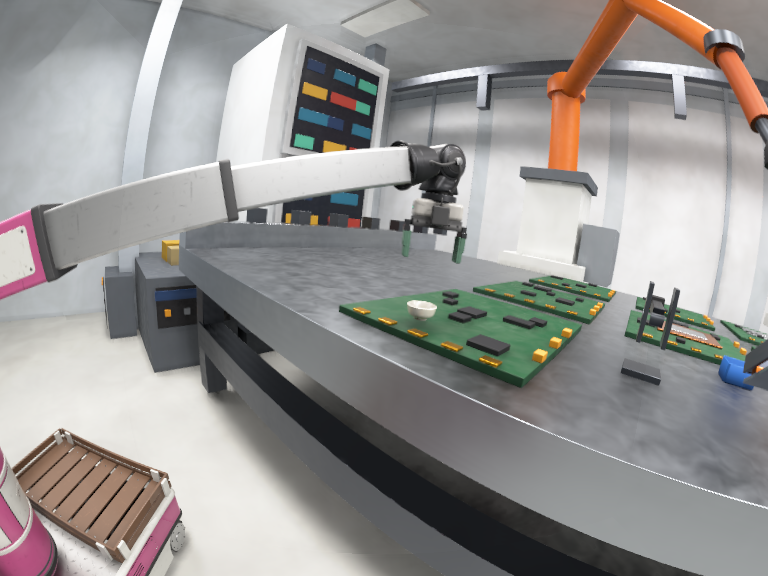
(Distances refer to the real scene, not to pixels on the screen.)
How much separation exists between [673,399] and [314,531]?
3.793ft

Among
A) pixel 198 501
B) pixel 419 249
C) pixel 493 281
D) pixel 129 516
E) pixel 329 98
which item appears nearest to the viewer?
pixel 129 516

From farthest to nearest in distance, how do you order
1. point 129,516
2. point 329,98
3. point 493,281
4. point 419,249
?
1. point 419,249
2. point 329,98
3. point 493,281
4. point 129,516

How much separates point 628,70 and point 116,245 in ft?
10.398

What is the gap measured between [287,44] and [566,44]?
2.696 meters

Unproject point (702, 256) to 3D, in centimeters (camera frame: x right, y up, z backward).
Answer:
(293.8, 29.1, -213.7)

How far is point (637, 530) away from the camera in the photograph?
26.3 centimetres

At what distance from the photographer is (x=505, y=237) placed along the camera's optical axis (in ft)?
11.832

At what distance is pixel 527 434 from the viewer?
38.1cm

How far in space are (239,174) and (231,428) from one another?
1.467m

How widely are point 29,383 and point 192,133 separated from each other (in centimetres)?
268.6

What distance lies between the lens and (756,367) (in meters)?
0.315

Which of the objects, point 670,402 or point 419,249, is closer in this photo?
point 670,402

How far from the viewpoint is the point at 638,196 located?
2.541 meters

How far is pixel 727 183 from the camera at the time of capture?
6.047ft

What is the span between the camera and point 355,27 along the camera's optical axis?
2845 mm

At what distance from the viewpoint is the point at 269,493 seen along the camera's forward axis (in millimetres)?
1119

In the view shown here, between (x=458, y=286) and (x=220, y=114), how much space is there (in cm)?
316.9

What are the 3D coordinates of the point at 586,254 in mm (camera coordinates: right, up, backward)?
(1405, 232, -2057)

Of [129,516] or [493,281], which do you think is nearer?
[129,516]

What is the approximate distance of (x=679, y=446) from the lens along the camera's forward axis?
0.301m

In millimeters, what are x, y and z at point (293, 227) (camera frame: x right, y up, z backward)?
(-510, 341, -1845)

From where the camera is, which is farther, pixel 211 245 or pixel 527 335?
pixel 211 245
